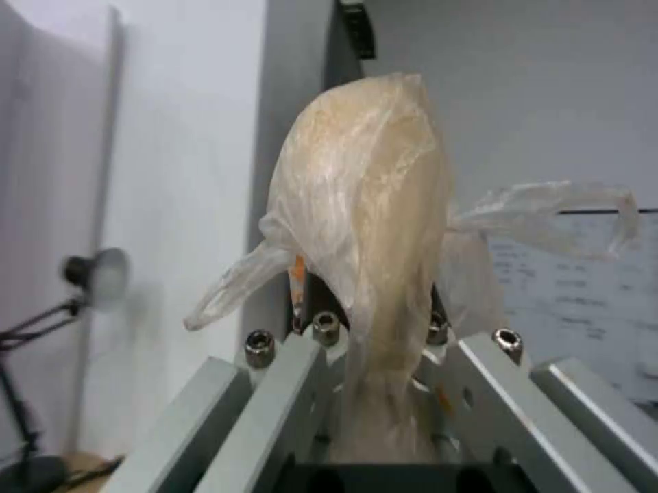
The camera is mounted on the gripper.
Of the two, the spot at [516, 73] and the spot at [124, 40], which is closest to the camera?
The spot at [124, 40].
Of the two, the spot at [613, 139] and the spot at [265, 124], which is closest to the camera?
The spot at [265, 124].
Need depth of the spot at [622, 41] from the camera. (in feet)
7.3 ft.
